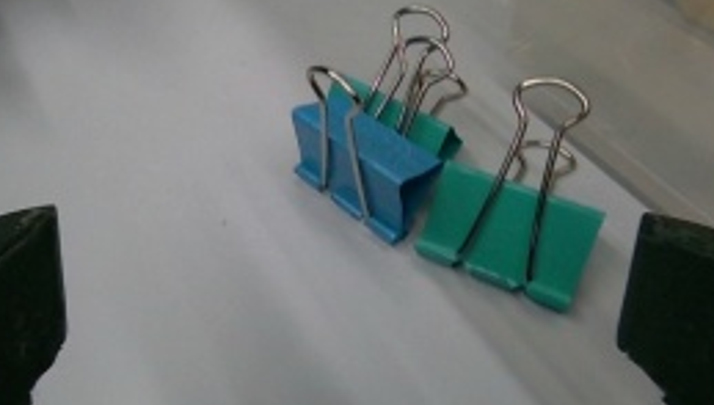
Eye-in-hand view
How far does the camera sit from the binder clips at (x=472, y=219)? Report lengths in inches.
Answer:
6.5
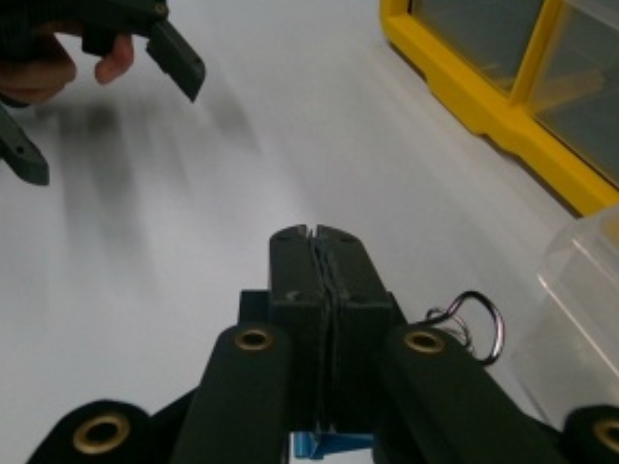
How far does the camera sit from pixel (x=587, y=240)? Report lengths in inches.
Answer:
4.7
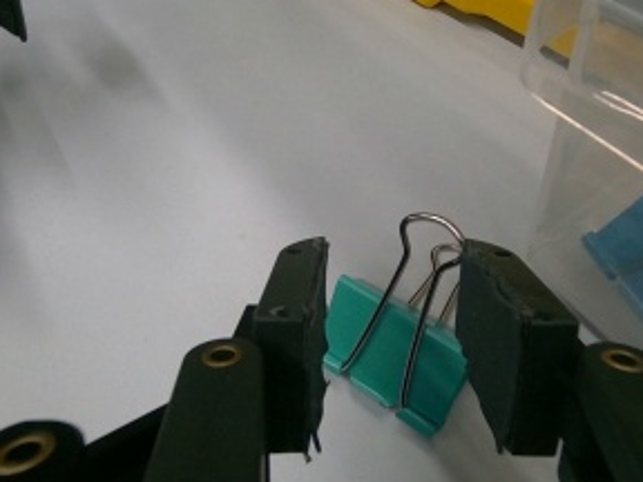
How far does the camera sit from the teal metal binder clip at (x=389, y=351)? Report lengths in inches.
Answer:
5.1
